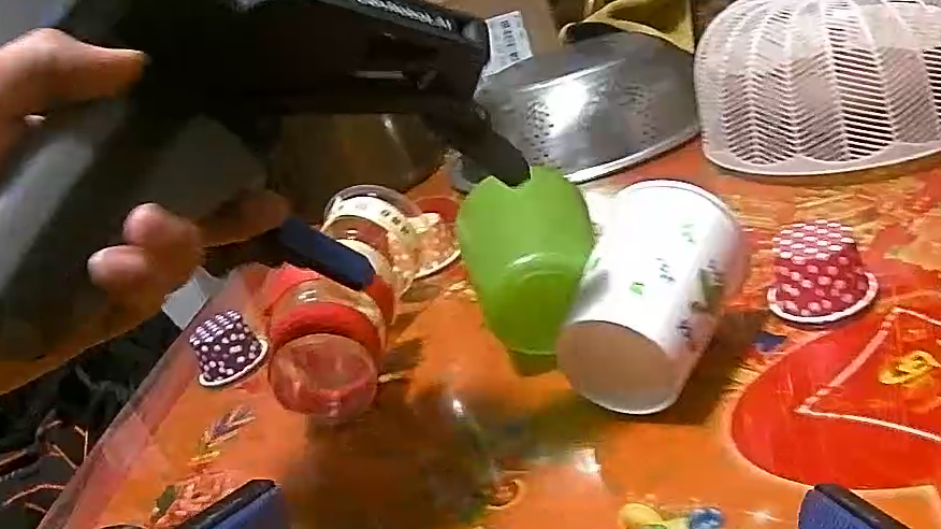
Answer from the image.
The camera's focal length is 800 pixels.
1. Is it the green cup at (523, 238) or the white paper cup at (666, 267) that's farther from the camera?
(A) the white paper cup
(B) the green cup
B
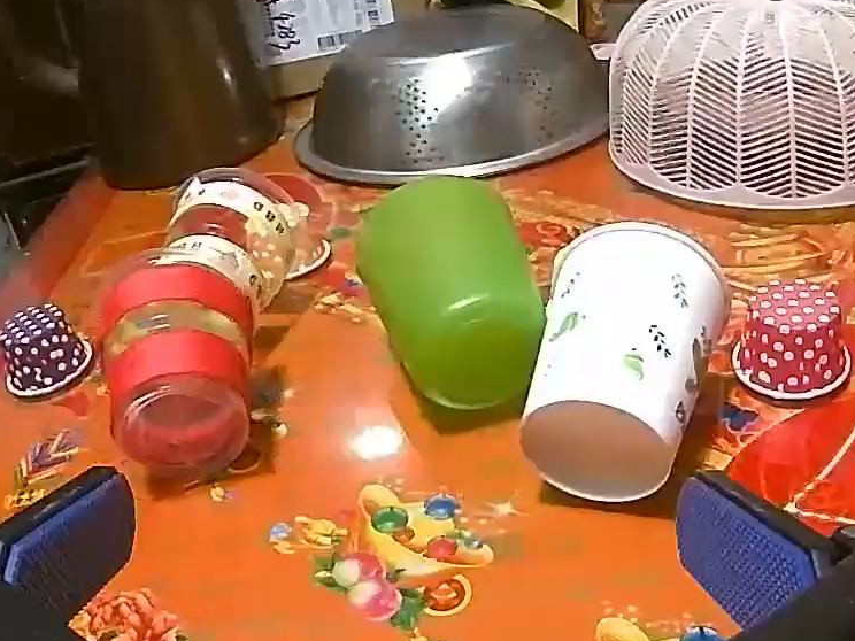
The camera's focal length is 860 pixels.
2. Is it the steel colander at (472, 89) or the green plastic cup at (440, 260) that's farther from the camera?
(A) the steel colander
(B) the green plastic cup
A
